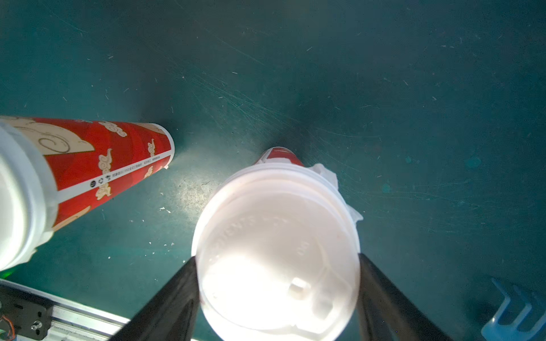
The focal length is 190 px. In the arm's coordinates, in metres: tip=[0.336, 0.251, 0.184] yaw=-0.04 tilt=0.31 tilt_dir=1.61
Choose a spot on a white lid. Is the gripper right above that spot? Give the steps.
White lid: pixel (275, 249)
Spot straight below the gripper: (274, 269)
Error right in the image ~ 0.001 m
Error up in the image ~ 0.017 m
Image right, in the arm's axes = (cos(yaw), sin(yaw)) = (cos(-0.04), sin(-0.04)) = (0.999, -0.040)
Image up, in the arm's axes = (-sin(yaw), cos(yaw)) = (0.040, 0.999)
Move = error right * image right + error up * image up = 0.001 * (0.999, -0.040) + 0.017 * (0.040, 0.999) = (0.002, 0.017) m
Goal = tip + move = (0.336, 0.251) + (0.002, 0.017) = (0.338, 0.268) m
Distance to move = sqrt(0.002**2 + 0.017**2) = 0.017 m
Lined up (within 0.02 m)? 0.017 < 0.02, so yes
